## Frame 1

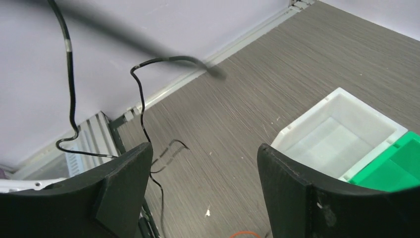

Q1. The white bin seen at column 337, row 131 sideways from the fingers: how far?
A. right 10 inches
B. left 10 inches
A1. A. right 10 inches

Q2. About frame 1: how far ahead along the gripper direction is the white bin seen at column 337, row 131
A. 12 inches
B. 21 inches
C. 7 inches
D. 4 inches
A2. C. 7 inches

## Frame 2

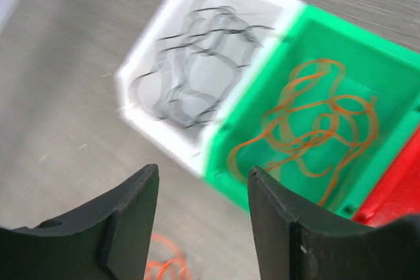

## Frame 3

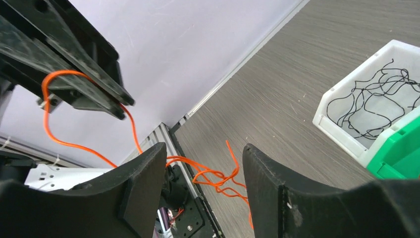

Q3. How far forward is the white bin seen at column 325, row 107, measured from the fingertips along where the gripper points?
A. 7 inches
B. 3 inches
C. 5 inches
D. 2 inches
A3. A. 7 inches

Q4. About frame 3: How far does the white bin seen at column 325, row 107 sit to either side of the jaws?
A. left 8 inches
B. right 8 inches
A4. B. right 8 inches

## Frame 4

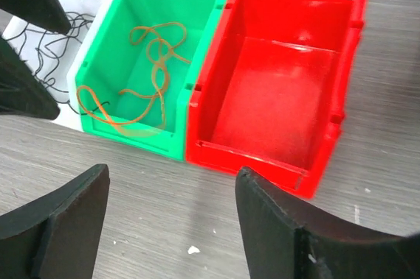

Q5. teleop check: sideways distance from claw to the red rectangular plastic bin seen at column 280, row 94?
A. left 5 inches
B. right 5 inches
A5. B. right 5 inches

